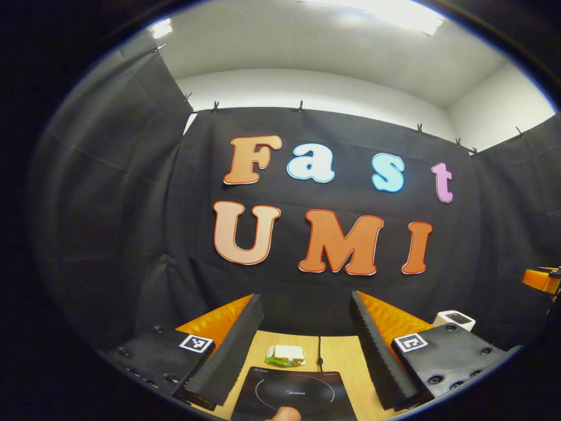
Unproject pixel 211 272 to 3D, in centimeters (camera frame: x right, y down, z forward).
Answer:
(-32.1, 31.5, 76.6)

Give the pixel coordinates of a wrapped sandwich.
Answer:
(284, 354)

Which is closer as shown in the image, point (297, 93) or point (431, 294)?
point (431, 294)

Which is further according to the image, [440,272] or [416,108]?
[416,108]

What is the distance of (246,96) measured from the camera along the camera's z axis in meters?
1.118

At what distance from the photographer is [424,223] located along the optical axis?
737 millimetres

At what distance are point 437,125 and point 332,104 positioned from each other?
99.9 cm

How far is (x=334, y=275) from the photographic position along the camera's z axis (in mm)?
702

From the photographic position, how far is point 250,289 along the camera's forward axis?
0.715m

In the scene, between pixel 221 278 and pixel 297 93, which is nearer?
pixel 221 278

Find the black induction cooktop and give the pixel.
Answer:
(292, 393)

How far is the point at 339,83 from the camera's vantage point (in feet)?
3.643

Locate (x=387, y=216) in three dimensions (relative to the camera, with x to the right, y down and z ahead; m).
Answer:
(0.497, 0.032, 0.767)

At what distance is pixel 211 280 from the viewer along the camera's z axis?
29.63 inches

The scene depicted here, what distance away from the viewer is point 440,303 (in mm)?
596

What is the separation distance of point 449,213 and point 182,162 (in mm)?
1529

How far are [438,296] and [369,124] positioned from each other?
1.217 m

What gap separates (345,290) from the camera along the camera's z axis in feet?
2.257

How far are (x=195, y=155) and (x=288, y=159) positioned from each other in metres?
0.527
